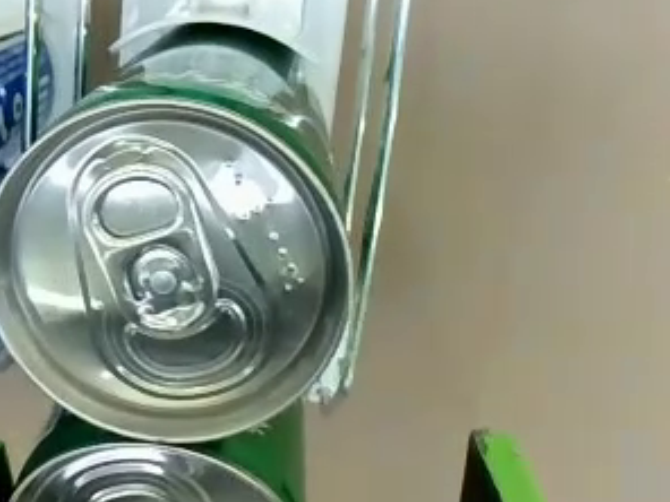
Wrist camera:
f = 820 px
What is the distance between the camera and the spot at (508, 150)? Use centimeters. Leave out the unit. 25.5
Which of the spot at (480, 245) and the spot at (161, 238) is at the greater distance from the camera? spot at (480, 245)
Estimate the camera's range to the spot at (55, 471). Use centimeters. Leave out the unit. 12.2
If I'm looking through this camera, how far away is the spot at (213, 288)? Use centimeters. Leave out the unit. 11.2
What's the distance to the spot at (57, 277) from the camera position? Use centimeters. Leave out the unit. 10.8
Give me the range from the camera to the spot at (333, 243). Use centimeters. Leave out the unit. 11.2
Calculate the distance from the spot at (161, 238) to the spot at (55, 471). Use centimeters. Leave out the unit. 4.5
